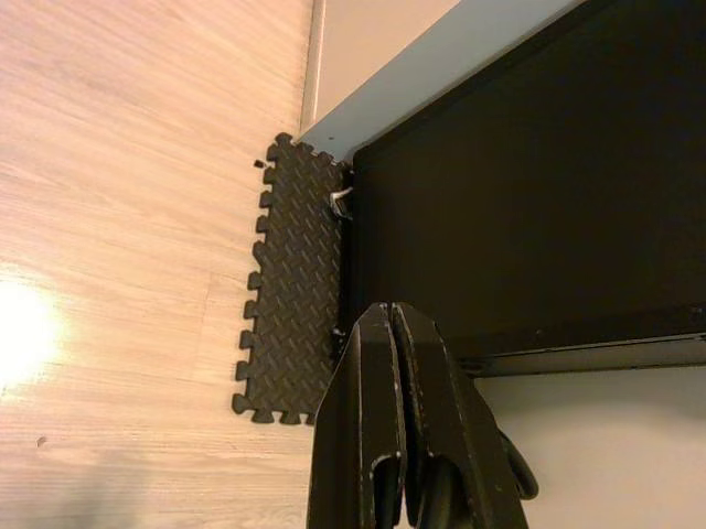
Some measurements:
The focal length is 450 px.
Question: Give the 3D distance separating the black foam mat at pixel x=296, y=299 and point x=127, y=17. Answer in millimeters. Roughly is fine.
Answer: 603

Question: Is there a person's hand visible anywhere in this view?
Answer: No, there is no hand in view.

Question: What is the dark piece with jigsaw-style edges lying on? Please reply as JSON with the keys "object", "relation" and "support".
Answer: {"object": "dark interlocking mat", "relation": "on", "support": "light wood-look floor"}

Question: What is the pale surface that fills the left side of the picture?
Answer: A light wood-look floor

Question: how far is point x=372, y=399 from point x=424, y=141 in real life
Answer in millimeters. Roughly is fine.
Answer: 781

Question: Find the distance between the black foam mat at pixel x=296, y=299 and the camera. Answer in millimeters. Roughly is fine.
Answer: 855

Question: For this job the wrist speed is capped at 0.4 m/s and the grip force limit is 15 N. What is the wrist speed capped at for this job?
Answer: 0.4 m/s

